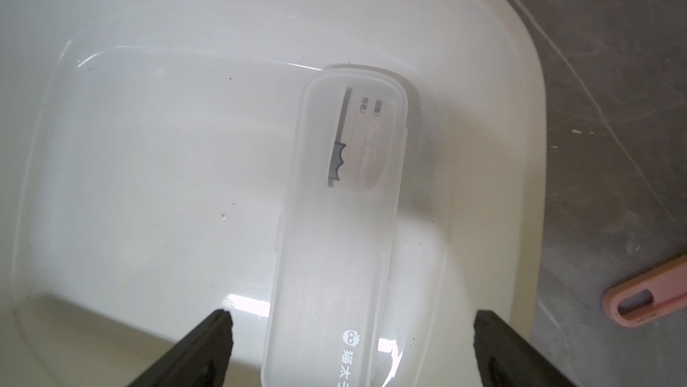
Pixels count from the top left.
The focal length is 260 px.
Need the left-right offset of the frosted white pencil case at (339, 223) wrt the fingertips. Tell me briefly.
3 mm to the left, approximately.
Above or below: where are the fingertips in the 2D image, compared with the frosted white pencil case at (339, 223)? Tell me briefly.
In the 2D image, the fingertips are below the frosted white pencil case at (339, 223).
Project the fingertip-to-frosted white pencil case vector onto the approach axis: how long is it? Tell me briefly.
The frosted white pencil case: 79 mm.
